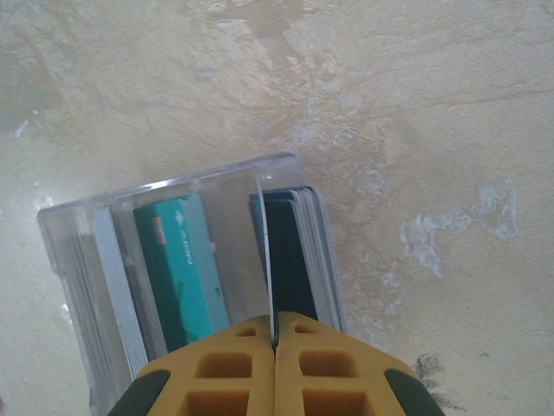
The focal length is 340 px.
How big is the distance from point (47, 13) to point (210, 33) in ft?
0.266

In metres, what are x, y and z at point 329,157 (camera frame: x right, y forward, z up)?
(0.025, 0.165, 0.025)

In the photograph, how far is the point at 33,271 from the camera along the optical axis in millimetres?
178

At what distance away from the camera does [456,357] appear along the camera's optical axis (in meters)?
0.172

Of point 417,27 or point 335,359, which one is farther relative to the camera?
point 417,27

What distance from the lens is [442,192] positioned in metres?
0.164

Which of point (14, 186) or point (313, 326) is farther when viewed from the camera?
point (14, 186)

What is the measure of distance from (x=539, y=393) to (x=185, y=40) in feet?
0.808

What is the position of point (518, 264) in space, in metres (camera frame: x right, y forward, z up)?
(0.118, 0.166, -0.027)

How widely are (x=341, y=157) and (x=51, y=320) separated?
17.4 centimetres

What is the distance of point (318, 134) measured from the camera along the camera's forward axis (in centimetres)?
16.4

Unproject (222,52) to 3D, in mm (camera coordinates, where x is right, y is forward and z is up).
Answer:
(-26, 163, 74)

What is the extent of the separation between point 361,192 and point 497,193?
0.211ft

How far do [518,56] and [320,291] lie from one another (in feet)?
0.472

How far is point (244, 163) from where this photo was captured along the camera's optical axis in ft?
0.549

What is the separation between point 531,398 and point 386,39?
0.624ft

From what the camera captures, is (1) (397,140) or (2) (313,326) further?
(1) (397,140)

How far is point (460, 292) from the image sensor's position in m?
0.169

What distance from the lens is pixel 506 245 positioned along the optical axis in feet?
0.542

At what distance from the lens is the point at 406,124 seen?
162mm

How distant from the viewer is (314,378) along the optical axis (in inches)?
2.41
